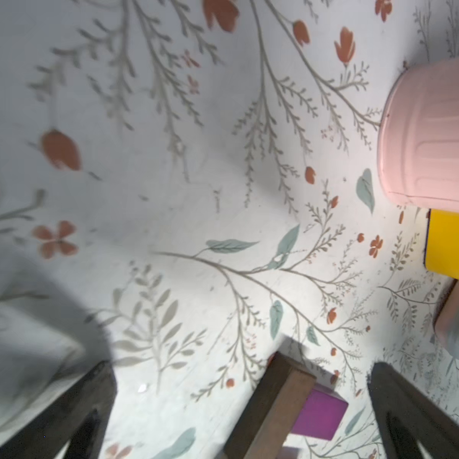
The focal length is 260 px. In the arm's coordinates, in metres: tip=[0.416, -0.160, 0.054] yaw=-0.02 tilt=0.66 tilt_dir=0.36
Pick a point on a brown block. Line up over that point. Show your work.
Brown block: pixel (275, 397)
Spot straight below the gripper: (202, 328)
Offset right in the image ≈ 0.036 m
Offset up in the image ≈ -0.047 m
Image right, in the arm's axes = (cos(yaw), sin(yaw)) = (cos(-0.02), sin(-0.02)) = (1.000, -0.020)
Image up, in the arm's axes = (-sin(yaw), cos(yaw)) = (0.020, 1.000)
Move = offset right × image right + offset up × image up = 0.036 × (1.000, -0.020) + (-0.047) × (0.020, 1.000) = (0.035, -0.048) m
New position = tip + move = (0.416, -0.160) + (0.035, -0.048) = (0.451, -0.208) m
Length of the move = √(0.035² + (-0.048)²) = 0.059 m
Lined up already (within 0.02 m)? 0.059 ≥ 0.02, so no
